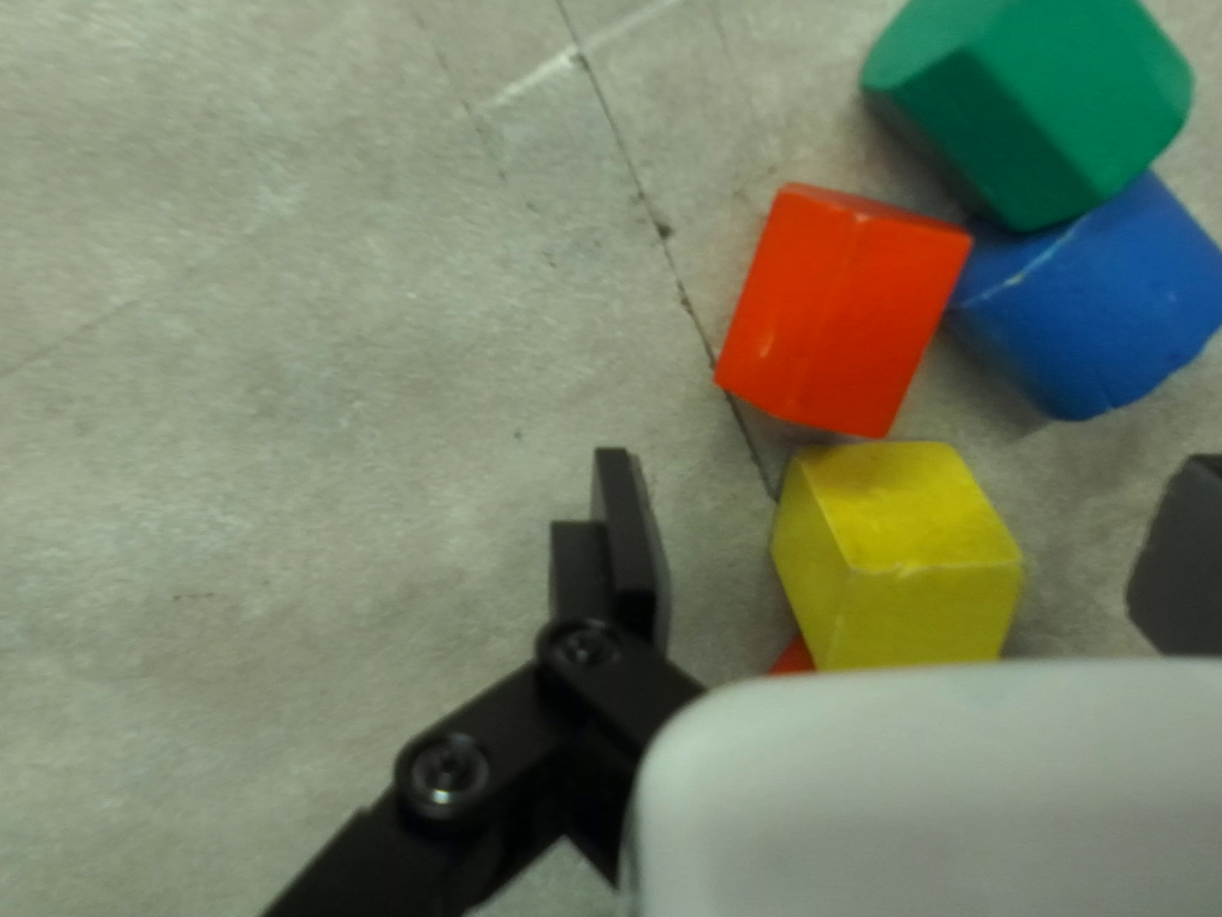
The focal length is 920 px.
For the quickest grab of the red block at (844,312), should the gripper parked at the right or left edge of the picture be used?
right

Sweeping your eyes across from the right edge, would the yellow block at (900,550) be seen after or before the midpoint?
before

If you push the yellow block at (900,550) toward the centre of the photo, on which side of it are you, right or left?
right

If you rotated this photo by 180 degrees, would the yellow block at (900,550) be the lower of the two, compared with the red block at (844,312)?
no

